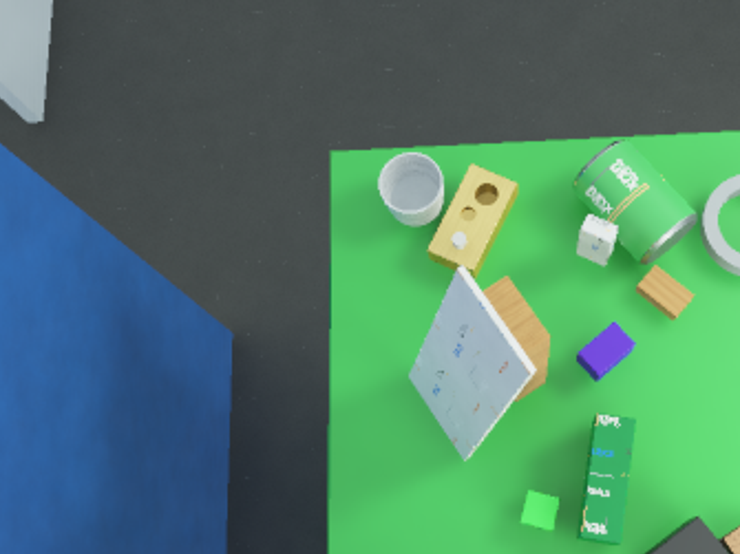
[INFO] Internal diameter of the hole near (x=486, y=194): 24 millimetres
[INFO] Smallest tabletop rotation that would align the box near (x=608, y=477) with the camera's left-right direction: 80°
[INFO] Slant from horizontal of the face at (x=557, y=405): 0°
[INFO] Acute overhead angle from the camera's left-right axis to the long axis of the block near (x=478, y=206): 63°
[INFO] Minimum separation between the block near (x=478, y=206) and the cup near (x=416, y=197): 10 millimetres
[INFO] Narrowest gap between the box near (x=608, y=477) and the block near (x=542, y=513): 22 millimetres
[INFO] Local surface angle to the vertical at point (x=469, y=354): 18°
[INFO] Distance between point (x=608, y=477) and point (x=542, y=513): 76 millimetres
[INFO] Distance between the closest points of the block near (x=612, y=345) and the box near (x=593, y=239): 66 millimetres
